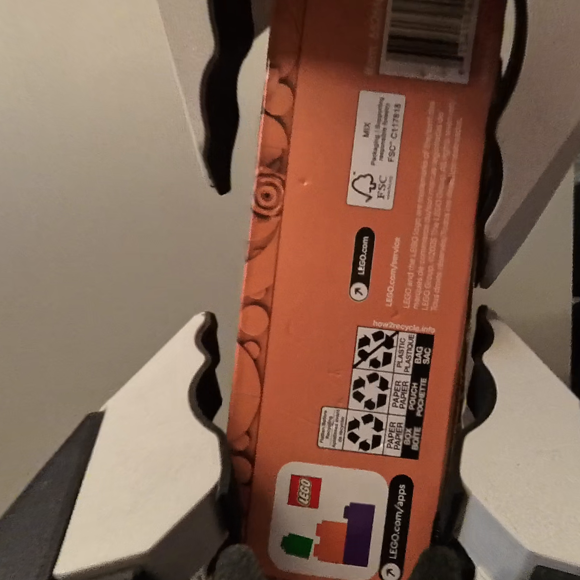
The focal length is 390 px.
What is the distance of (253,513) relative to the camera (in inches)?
3.96

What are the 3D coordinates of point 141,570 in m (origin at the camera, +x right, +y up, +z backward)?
(-0.022, -0.043, -0.059)

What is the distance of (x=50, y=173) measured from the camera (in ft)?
1.368

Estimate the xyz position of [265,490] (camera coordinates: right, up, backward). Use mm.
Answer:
(-6, -54, -101)

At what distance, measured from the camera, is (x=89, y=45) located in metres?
0.420

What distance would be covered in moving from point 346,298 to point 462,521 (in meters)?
0.057

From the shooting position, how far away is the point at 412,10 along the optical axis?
0.104 metres

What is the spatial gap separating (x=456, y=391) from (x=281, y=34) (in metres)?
0.105

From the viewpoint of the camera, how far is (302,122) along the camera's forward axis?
10.7cm

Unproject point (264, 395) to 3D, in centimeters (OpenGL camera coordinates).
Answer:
(-0.6, -2.9, -10.3)

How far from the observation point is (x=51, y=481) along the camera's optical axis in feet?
0.249

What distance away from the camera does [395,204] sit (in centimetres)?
10.1

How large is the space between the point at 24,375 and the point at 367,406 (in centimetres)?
41.3

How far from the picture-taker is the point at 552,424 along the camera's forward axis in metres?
0.072

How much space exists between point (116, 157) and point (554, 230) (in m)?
0.404

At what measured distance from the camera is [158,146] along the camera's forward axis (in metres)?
0.402
